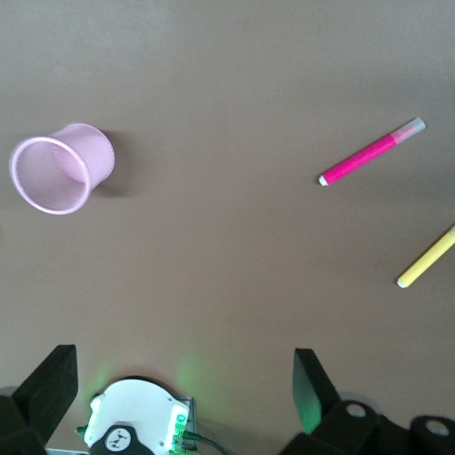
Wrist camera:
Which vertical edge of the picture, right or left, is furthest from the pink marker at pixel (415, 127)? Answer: Left
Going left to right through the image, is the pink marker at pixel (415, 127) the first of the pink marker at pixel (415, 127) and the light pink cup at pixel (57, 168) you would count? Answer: No
